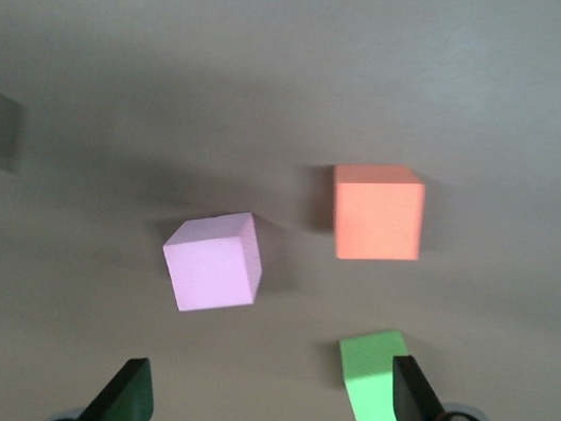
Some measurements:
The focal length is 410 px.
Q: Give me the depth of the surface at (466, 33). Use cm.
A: 30.9 centimeters
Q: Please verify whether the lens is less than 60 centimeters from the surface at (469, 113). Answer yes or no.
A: yes
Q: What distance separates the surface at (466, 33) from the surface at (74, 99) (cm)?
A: 32.2 centimeters
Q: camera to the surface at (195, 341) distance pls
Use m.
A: 0.418 meters
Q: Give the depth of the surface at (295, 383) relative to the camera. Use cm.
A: 42.5 centimeters
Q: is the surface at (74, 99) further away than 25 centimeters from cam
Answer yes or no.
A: yes
